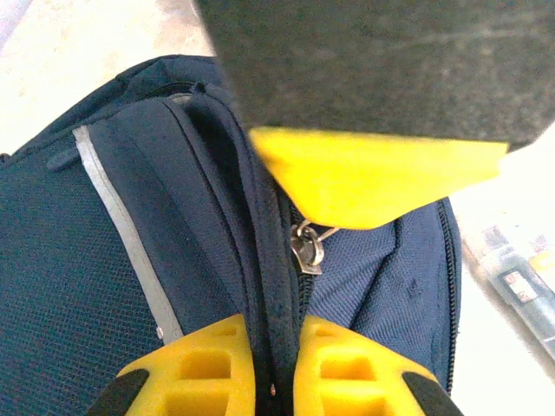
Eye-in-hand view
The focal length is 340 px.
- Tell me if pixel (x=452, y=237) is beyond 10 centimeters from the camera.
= yes
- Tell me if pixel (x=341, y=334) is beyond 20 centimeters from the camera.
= no
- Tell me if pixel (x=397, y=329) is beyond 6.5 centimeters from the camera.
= yes
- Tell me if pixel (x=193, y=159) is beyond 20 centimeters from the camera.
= no
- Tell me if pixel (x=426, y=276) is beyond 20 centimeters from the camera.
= no
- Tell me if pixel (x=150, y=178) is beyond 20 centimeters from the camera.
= no
